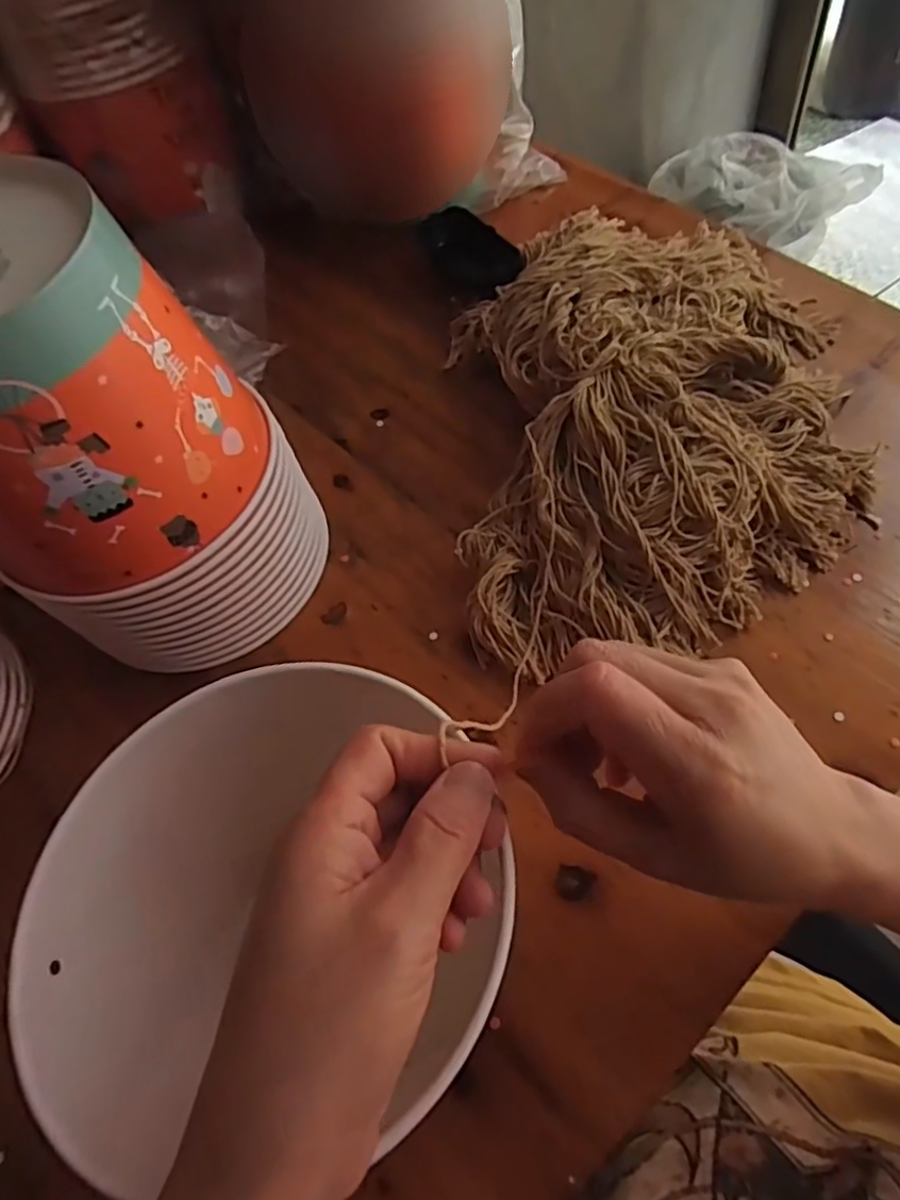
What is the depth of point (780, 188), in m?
1.065
